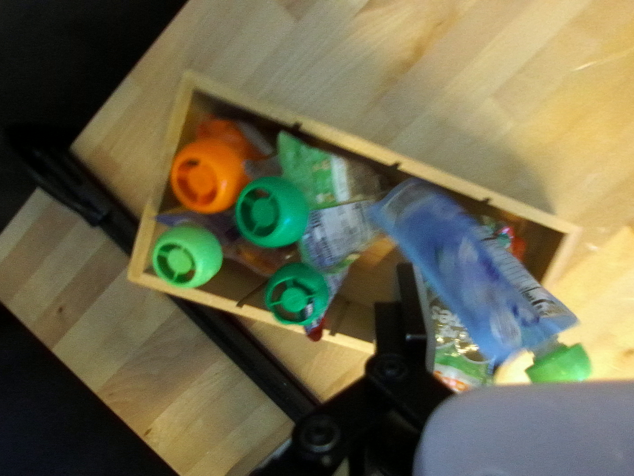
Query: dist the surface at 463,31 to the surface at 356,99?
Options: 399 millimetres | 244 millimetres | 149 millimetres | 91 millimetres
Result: 91 millimetres
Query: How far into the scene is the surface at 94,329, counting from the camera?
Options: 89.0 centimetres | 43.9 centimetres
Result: 43.9 centimetres
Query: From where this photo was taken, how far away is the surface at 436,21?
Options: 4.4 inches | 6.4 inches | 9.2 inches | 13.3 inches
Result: 13.3 inches
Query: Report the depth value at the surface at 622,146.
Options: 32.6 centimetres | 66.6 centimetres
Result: 32.6 centimetres
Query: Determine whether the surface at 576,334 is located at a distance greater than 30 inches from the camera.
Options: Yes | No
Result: No
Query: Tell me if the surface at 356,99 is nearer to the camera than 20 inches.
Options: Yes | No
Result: Yes
